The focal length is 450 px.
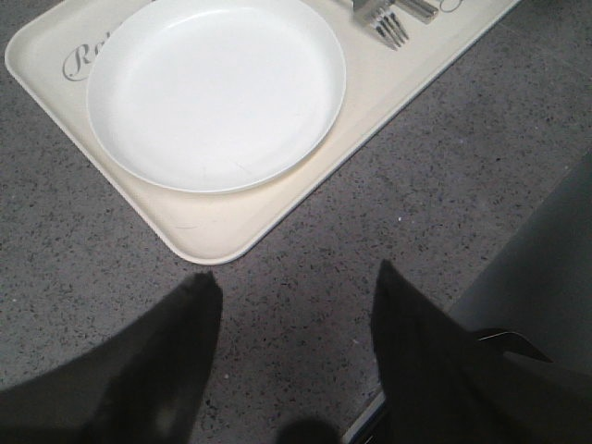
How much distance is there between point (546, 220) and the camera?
288mm

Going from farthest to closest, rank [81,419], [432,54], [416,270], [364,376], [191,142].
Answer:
[432,54] > [191,142] > [416,270] > [364,376] > [81,419]

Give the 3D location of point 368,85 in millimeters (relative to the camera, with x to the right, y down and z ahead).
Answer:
(54, -86, 339)

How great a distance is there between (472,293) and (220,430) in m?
0.163

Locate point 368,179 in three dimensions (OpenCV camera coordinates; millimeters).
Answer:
(48, -15, 306)

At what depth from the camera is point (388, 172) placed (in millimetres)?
308

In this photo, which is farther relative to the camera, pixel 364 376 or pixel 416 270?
pixel 416 270

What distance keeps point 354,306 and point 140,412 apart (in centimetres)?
20.5

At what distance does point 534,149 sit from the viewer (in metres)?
0.310

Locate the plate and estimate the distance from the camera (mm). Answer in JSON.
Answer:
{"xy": [217, 88], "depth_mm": 341}

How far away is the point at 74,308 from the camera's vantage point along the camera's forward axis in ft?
0.917

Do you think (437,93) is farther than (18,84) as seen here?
No

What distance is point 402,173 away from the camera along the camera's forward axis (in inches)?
12.08

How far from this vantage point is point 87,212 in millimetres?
307

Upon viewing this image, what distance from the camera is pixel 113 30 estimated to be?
14.73 inches

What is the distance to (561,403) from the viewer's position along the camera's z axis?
0.216 ft

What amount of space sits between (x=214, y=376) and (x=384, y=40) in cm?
27.1

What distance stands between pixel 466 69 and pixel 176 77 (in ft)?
0.718
